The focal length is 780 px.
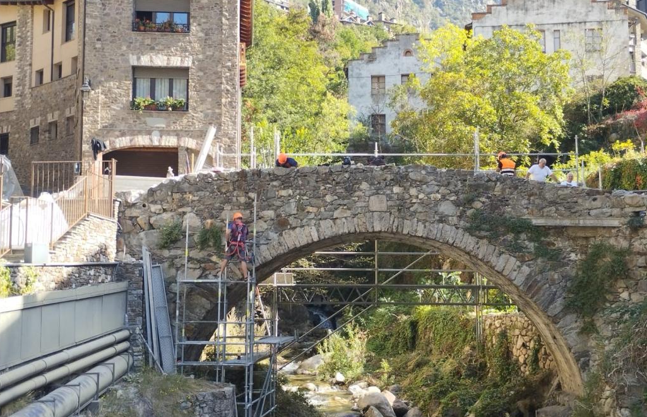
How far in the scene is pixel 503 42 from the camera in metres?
27.8

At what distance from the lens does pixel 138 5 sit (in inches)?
906

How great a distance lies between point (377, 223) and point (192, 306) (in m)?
3.54

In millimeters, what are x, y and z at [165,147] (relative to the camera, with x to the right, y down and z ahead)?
(-4607, -1780, 22694)

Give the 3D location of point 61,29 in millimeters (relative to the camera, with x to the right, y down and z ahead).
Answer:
(-9251, -6308, 27606)

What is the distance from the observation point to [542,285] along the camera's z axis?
518 inches

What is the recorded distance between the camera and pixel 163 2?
2303cm

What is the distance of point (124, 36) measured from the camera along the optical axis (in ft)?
74.5

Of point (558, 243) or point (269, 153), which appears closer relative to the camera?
point (558, 243)

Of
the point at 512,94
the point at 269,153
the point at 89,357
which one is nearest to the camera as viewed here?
the point at 89,357

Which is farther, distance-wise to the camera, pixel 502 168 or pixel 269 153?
pixel 269 153

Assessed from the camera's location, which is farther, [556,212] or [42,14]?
[42,14]

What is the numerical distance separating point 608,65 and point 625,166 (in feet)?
65.6

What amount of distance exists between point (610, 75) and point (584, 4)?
11.3 ft

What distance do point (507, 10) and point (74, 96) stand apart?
18.7 meters

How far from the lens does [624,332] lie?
12.0 m

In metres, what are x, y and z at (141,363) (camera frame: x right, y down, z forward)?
(-2.81, 2.39, 12.04)

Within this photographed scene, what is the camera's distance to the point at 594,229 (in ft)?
43.1

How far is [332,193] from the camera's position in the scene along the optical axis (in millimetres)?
13509

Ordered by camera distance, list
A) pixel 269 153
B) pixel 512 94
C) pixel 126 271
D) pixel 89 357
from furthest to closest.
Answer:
pixel 512 94, pixel 269 153, pixel 126 271, pixel 89 357

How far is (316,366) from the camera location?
2494 cm

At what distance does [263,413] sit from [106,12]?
1371 centimetres

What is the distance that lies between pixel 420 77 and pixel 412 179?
23288mm
